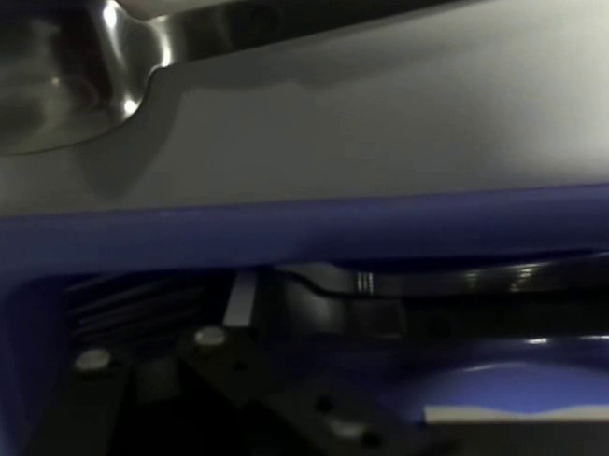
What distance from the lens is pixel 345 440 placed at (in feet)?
0.276

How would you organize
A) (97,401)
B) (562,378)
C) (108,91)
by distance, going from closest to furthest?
(97,401) < (108,91) < (562,378)

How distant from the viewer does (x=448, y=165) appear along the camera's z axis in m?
0.171

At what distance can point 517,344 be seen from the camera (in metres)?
0.182

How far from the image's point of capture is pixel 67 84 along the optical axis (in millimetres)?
154

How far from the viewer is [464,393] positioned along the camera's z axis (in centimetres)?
18.3

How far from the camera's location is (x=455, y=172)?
0.562 ft

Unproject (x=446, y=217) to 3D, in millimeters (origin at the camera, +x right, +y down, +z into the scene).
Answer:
(30, -2, 135)

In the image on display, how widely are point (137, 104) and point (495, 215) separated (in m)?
0.092

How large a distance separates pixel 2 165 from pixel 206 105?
6.2 cm

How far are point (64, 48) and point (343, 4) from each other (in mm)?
68

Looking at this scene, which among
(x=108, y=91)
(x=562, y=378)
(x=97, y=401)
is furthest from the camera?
(x=562, y=378)

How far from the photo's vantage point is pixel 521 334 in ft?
0.563

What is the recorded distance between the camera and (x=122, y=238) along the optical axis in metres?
0.141

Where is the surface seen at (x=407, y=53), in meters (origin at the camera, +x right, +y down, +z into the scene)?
(0.027, -0.045, 0.161)

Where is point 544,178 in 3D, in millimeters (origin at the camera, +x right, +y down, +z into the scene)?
(65, -13, 170)

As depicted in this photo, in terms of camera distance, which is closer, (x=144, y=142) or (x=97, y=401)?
(x=97, y=401)

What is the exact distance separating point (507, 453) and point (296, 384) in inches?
1.21

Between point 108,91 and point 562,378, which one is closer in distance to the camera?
point 108,91

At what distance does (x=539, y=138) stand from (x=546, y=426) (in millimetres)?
96

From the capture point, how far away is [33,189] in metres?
0.183

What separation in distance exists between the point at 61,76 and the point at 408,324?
0.108 meters
